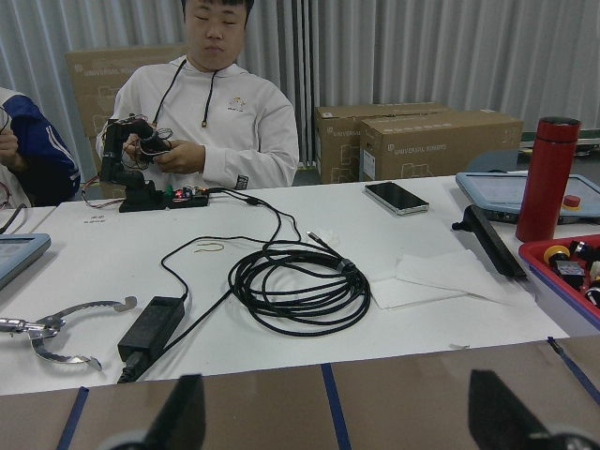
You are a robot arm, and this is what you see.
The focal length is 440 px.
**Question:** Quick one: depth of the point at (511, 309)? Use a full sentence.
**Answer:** Measured from the camera, the point at (511, 309) is 0.63 m away.

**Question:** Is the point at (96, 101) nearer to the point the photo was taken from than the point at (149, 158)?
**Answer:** no

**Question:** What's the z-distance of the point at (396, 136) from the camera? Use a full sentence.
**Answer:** The camera is separated from the point at (396, 136) by 2.45 m.

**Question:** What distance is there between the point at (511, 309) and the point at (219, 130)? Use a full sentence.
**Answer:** The vector from the point at (511, 309) to the point at (219, 130) has a length of 0.92 m.

